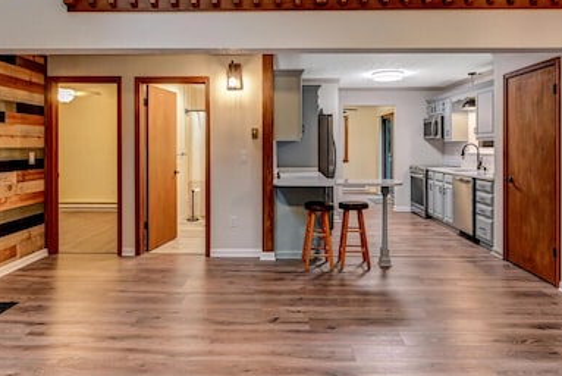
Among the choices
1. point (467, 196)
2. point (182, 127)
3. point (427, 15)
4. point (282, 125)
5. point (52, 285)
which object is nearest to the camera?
point (427, 15)

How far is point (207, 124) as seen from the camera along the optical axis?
5.06 metres

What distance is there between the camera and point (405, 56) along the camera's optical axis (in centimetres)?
545

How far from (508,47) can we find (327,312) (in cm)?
253

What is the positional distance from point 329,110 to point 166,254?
3.72 meters

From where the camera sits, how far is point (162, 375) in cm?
263

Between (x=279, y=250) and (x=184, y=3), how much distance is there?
2.84 metres

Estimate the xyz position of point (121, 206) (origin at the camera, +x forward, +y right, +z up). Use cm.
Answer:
(530, -184, -19)

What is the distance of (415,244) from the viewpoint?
19.4 feet

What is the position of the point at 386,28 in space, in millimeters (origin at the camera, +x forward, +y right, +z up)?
(3581, 850, 1288)

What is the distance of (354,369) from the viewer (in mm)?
2695

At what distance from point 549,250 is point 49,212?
17.1ft

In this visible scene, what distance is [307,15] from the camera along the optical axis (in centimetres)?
358

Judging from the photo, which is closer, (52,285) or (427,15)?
(427,15)

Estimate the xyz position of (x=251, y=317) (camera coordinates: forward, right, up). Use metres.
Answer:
(3.44, -0.21, -0.93)

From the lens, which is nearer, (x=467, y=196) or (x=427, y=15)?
(x=427, y=15)

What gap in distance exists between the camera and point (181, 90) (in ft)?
23.6

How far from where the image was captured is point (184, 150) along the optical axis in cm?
735

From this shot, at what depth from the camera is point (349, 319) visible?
3.42 metres

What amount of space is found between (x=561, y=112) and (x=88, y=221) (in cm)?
699

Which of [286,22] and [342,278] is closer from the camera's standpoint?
[286,22]

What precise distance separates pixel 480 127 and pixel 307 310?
425cm

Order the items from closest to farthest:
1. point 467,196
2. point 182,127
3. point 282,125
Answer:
point 282,125 < point 467,196 < point 182,127
